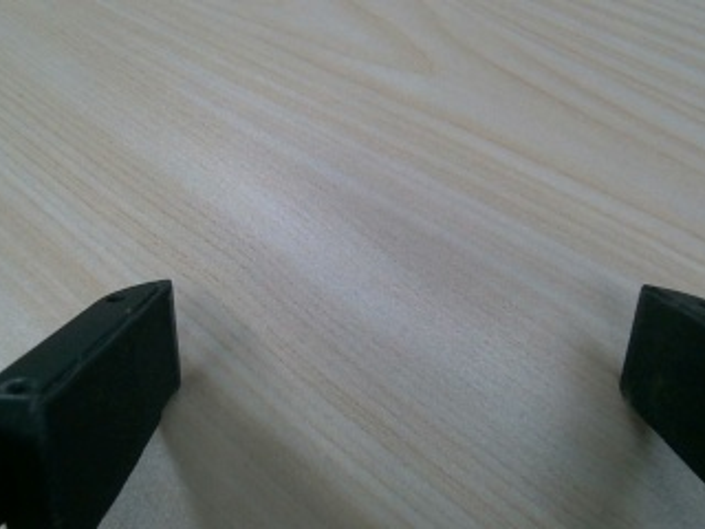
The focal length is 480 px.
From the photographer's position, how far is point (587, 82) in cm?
13.8

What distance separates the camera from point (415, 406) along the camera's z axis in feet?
0.315

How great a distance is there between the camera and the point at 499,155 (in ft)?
0.412

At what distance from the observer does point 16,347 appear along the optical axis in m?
0.102

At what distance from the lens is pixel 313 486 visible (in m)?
0.089

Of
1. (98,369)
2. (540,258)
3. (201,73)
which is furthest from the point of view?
(201,73)

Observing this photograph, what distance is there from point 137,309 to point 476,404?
66 mm

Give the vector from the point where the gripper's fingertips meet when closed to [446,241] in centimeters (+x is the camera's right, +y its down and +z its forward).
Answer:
(1.4, -1.2, 0.1)

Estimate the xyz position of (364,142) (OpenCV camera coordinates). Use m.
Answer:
(0.003, -0.033, 0.128)

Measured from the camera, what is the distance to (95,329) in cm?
6.2

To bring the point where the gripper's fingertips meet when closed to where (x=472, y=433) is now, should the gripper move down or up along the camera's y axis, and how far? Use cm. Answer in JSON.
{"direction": "down", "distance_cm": 2.7}

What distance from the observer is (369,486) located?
0.294ft

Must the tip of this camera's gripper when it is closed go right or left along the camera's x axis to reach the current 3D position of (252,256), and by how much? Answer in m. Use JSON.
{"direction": "left", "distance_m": 0.032}

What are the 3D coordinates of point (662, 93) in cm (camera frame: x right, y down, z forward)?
(8.9, -4.9, 13.6)

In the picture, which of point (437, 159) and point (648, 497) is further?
point (437, 159)

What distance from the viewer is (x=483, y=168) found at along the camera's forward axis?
12.4cm

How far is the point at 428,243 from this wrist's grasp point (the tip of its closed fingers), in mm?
15

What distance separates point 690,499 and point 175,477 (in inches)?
3.80

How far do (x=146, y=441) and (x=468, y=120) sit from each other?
0.358 feet

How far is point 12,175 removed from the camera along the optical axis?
12.3 centimetres

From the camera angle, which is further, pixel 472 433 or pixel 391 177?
pixel 391 177

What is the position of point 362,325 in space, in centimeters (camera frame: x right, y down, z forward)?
(0.2, 1.3, 10.4)

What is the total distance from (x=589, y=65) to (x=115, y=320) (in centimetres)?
14.5

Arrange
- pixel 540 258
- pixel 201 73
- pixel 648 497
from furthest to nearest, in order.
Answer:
pixel 201 73, pixel 540 258, pixel 648 497

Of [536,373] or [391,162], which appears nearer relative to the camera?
[536,373]

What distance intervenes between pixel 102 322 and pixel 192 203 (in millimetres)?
60

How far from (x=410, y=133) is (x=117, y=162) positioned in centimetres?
7.8
